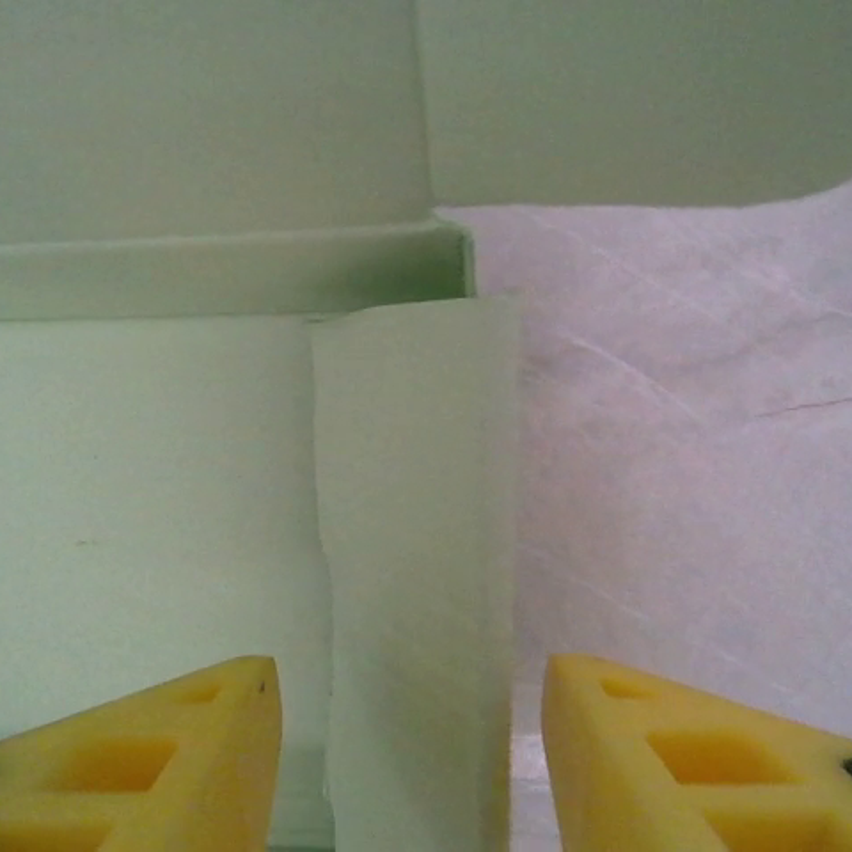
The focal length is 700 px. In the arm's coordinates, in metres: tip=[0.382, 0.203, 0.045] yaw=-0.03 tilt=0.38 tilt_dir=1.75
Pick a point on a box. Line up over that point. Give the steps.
Box: pixel (68, 497)
Spot straight below the gripper: (422, 612)
Error right in the image: about -0.065 m
Error up in the image: about 0.020 m
Image right, in the arm's axes = (cos(yaw), sin(yaw)) = (cos(-0.03), sin(-0.03)) = (1.000, -0.030)
Image up, in the arm's axes = (-sin(yaw), cos(yaw)) = (0.030, 1.000)
Move = error right * image right + error up * image up = -0.065 * (1.000, -0.030) + 0.020 * (0.030, 1.000) = (-0.064, 0.022) m
Target = tip + move = (0.382, 0.203) + (-0.064, 0.022) = (0.318, 0.225) m
Length of the move = sqrt((-0.064)^2 + 0.022^2) = 0.068 m
Lined up before the move (within 0.02 m)? 0.068 >= 0.02, so no
